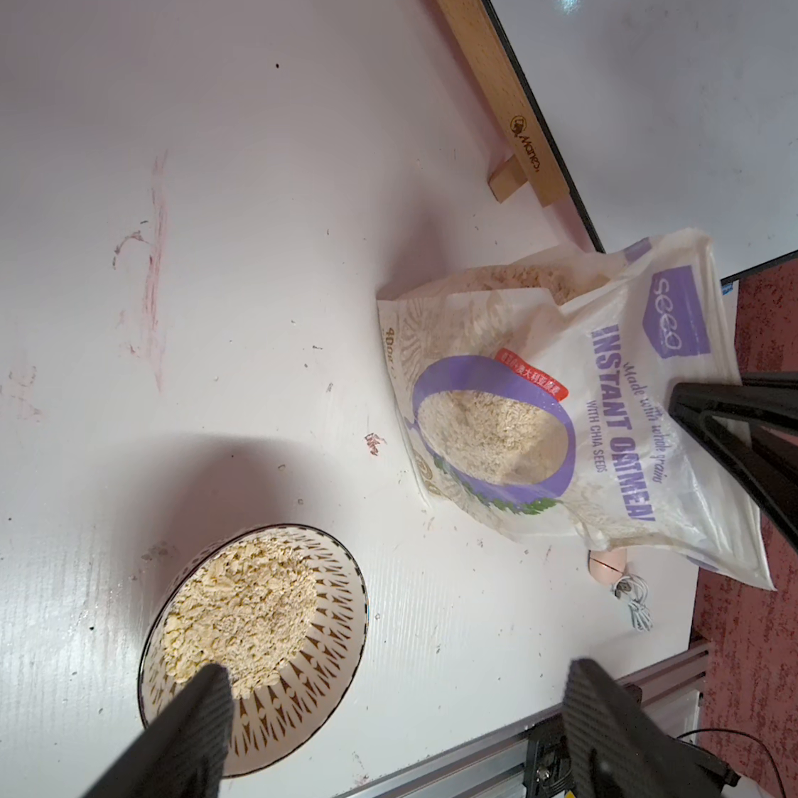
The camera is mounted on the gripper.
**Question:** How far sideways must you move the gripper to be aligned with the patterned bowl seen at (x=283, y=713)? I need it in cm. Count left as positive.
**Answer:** 6.3

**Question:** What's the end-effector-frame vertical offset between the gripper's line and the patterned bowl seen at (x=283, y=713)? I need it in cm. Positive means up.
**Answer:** -16.6

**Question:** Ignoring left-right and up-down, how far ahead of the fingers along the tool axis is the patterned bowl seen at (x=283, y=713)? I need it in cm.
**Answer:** 10.1

